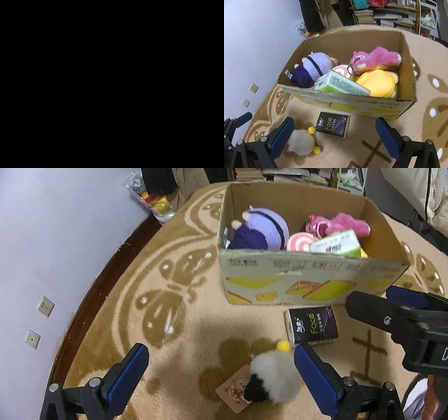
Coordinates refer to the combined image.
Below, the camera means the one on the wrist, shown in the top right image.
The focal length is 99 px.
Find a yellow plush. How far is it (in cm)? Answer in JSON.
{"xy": [378, 82], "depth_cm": 17.2}
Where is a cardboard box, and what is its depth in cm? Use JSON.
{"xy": [351, 101], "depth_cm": 13.7}
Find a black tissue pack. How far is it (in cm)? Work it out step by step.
Pixel: (332, 126)
Opposite edges: (329, 135), (335, 113)
Span in the image = sqrt((335 - 329)^2 + (135 - 113)^2) = 23 px
True span ≈ 4.6 cm
Depth = focal length * true span / span in the image = 99 * 4.6 / 23 = 19.8 cm
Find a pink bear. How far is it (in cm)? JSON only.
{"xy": [377, 59], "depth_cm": 17.8}
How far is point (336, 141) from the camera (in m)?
0.192
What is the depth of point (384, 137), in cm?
8.1
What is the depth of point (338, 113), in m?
0.225
